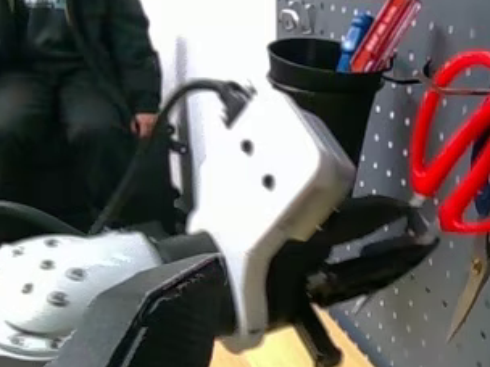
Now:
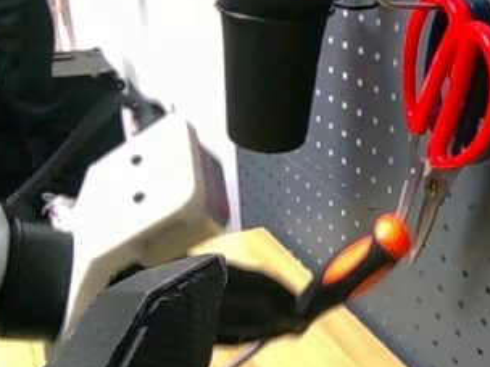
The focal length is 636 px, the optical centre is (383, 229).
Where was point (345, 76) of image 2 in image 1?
[391, 145]
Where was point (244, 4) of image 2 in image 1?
[295, 77]
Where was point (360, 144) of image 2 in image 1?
hidden
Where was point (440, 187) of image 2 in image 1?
[484, 266]
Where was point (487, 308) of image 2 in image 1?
out of view
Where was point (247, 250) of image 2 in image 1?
hidden
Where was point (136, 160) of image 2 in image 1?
moved
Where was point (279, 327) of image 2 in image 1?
moved
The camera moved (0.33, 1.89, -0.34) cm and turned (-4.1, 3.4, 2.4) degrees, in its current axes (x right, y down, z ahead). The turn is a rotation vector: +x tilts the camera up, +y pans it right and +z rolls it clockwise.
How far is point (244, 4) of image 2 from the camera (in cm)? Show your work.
Same point in image 1: (295, 77)
Lens distortion: small
Corrected for the turn = (295, 77) rotated by (4.1, -3.4, -2.4) degrees = (247, 31)
Shift in y = 31 − 4 = 27 px
Pixels from centre = 31 − 229 = -198 px
Depth = (focal length × move down − pixels from centre × move ahead) ÷ shift = (636 × 1.89 − (-198) × (-0.34)) ÷ 27 = (1202.04 − 67.32) ÷ 27 = 1134.72 ÷ 27 = 42.0 cm
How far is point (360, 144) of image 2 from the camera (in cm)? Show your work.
Same point in image 1: hidden, so can't triangulate
Depth ≈ 52.4 cm
